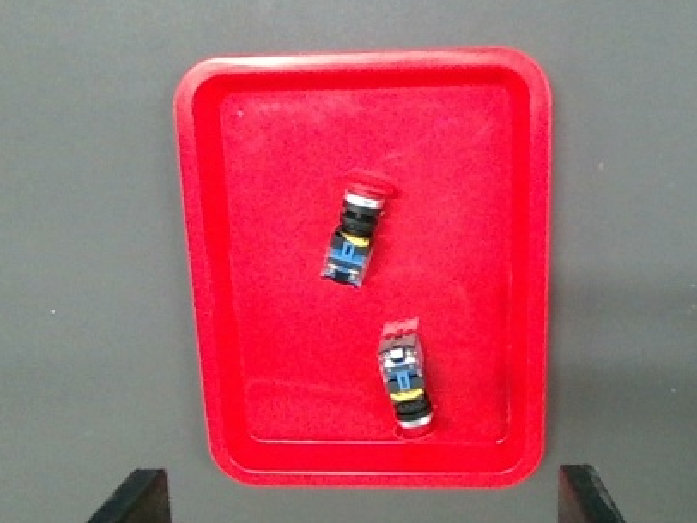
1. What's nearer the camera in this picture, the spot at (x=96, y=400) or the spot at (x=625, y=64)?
The spot at (x=625, y=64)
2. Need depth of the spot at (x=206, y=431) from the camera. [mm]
About 576 millimeters
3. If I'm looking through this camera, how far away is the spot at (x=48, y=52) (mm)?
About 519 millimeters
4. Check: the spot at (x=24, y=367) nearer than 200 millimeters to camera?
No
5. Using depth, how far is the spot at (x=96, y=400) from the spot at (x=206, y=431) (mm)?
About 97 millimeters
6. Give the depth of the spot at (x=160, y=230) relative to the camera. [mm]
About 539 millimeters
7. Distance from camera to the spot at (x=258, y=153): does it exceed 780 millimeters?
No
